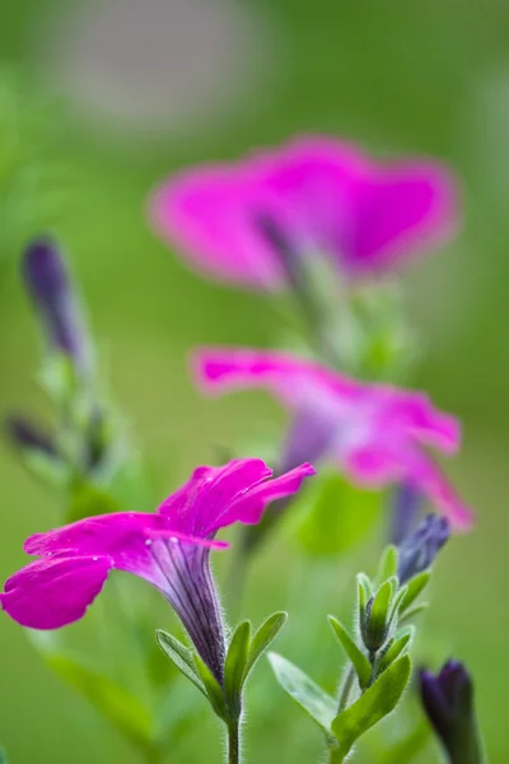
### Before I pick it up, is the flower bud seen at (55, 301) wider than 2cm?
nope

